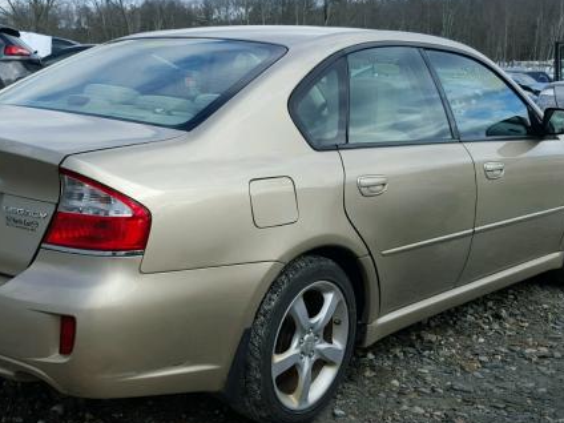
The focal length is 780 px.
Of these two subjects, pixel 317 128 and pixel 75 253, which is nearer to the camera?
pixel 75 253

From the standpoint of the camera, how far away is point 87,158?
235cm

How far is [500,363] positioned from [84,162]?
237cm

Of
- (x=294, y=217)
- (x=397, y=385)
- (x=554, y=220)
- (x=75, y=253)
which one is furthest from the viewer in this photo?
(x=554, y=220)

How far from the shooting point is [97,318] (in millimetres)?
2280

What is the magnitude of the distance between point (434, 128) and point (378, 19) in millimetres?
69160

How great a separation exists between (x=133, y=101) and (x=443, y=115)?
4.98 feet

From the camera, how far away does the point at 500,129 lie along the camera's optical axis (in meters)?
4.08

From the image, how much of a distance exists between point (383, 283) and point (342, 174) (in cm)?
56

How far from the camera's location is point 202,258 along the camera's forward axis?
8.18 ft

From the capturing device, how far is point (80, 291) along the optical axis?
2.29m

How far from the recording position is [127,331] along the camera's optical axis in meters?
2.34

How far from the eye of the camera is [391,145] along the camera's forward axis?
11.0 feet

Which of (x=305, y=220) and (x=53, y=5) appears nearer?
(x=305, y=220)

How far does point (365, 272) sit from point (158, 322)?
1044 millimetres

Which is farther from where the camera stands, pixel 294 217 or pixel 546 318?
pixel 546 318

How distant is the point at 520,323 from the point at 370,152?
5.65 ft

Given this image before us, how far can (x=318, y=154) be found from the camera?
2.97 metres

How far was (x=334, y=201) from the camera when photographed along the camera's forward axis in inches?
116

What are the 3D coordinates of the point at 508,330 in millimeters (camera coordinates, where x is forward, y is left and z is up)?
(4241, -1220, -642)

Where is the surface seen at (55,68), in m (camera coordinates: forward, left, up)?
(3.62, 1.06, 0.67)

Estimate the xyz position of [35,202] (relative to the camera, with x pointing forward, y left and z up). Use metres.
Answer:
(2.39, 0.76, 0.03)

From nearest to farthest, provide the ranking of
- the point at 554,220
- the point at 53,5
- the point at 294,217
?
the point at 294,217 < the point at 554,220 < the point at 53,5
